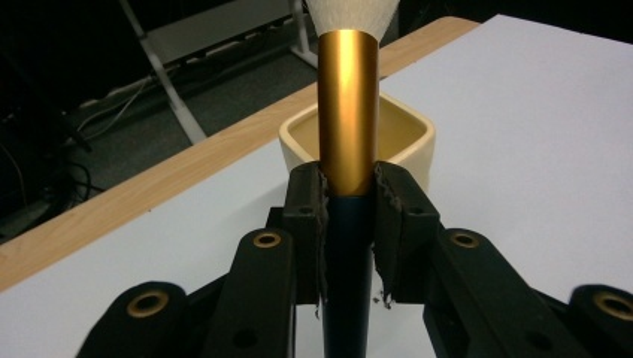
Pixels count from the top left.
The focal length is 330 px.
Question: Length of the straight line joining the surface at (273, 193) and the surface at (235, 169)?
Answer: 6.4 centimeters

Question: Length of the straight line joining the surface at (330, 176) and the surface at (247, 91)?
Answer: 171.8 centimeters

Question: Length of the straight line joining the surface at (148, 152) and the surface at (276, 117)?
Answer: 124.7 centimeters

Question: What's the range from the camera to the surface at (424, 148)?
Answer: 19.5 centimeters

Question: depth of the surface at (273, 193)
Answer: 33.4 centimeters

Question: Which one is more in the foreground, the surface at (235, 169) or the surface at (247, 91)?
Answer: the surface at (235, 169)

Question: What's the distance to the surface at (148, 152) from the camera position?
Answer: 147.9 centimeters

